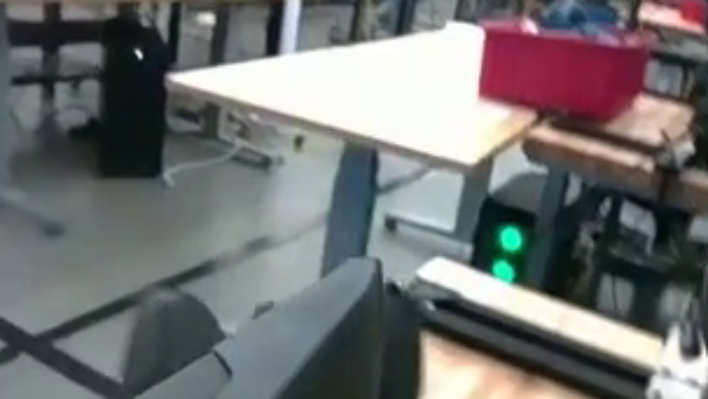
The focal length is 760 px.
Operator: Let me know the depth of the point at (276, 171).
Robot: Approximately 3.98m.
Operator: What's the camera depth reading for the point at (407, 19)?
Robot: Approximately 5.60m.
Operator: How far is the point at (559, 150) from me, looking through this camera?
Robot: Approximately 1.80m.
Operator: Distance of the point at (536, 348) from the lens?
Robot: Approximately 0.82m.
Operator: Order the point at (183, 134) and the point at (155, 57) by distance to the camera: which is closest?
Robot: The point at (155, 57).
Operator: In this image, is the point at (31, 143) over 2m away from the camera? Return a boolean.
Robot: True
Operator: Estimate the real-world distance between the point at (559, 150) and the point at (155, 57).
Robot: Approximately 2.30m.
